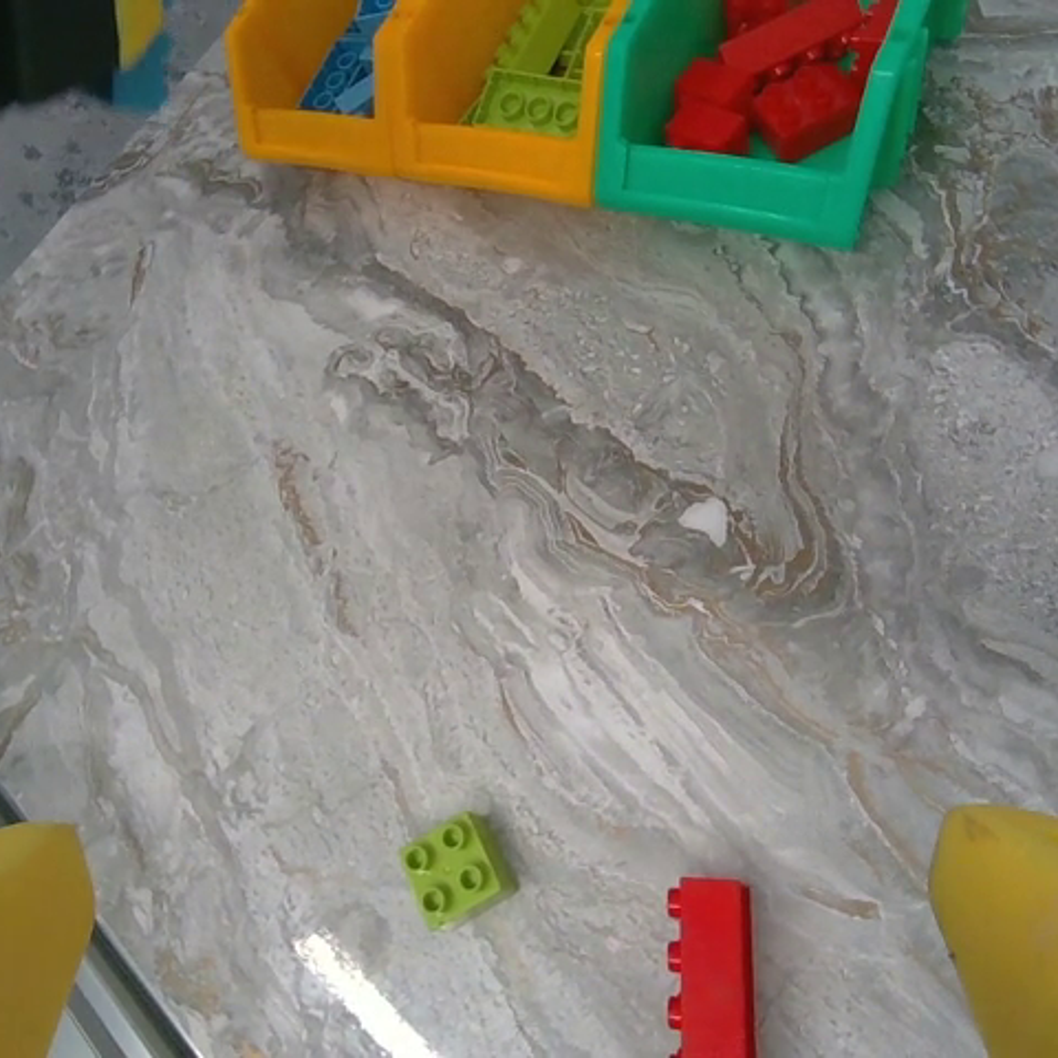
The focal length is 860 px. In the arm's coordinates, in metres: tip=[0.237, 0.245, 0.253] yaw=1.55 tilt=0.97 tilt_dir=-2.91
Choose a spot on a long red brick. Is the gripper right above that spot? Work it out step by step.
Long red brick: pixel (710, 964)
Going straight down, the gripper lands at: (734, 932)
Offset right in the image ≈ -0.008 m
Offset up in the image ≈ -0.008 m
Image right, in the arm's axes = (cos(yaw), sin(yaw)) = (cos(1.55), sin(1.55)) = (0.021, 1.000)
Image up, in the arm's axes = (-sin(yaw), cos(yaw)) = (-1.000, 0.021)
Move = offset right × image right + offset up × image up = -0.008 × (0.021, 1.000) + (-0.008) × (-1.000, 0.021) = (0.008, -0.008) m
Target = tip + move = (0.237, 0.245) + (0.008, -0.008) = (0.245, 0.237) m
Length of the move = √(0.008² + (-0.008)²) = 0.011 m
Lined up (within 0.02 m)? 0.011 < 0.02, so yes
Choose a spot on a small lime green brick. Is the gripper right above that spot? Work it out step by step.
Small lime green brick: pixel (457, 869)
Going straight down, the gripper lands at: (734, 932)
Offset right in the image ≈ -0.098 m
Offset up in the image ≈ 0.025 m
Image right, in the arm's axes = (cos(yaw), sin(yaw)) = (cos(1.55), sin(1.55)) = (0.021, 1.000)
Image up, in the arm's axes = (-sin(yaw), cos(yaw)) = (-1.000, 0.021)
Move = offset right × image right + offset up × image up = -0.098 × (0.021, 1.000) + 0.025 × (-1.000, 0.021) = (-0.027, -0.097) m
Target = tip + move = (0.237, 0.245) + (-0.027, -0.097) = (0.210, 0.148) m
Length of the move = √((-0.027)² + (-0.097)²) = 0.101 m
Lined up (within 0.02 m)? 0.101 ≥ 0.02, so no
